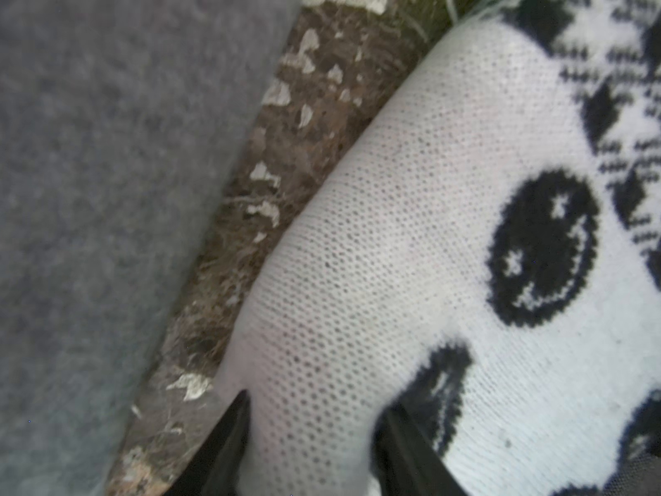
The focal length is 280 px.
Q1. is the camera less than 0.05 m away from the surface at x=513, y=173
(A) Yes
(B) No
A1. (B) No

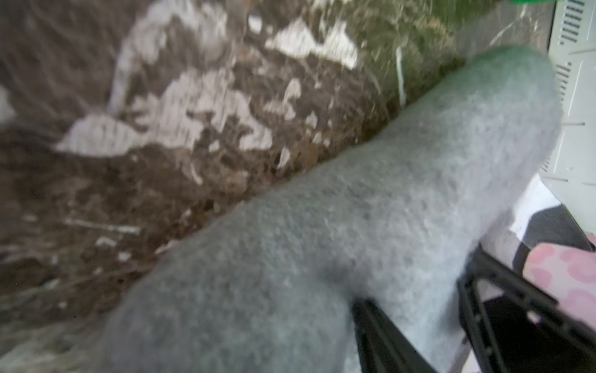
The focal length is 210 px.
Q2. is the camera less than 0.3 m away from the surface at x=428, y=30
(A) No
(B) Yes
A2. (B) Yes

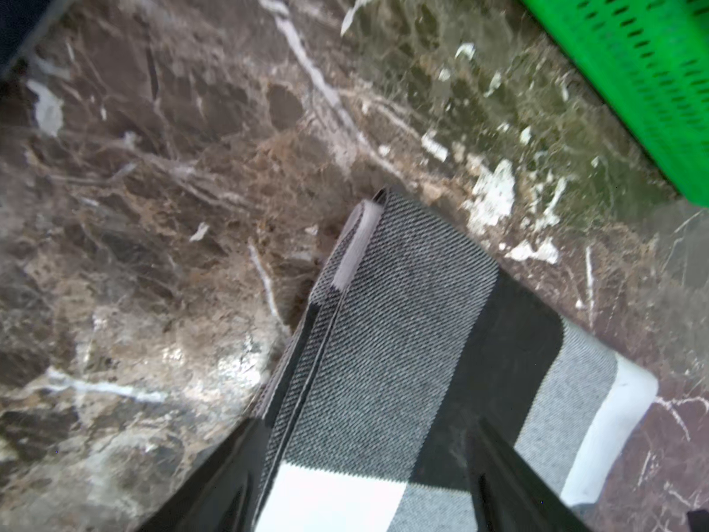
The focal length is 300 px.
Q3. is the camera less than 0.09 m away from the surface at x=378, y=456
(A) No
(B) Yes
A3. (A) No

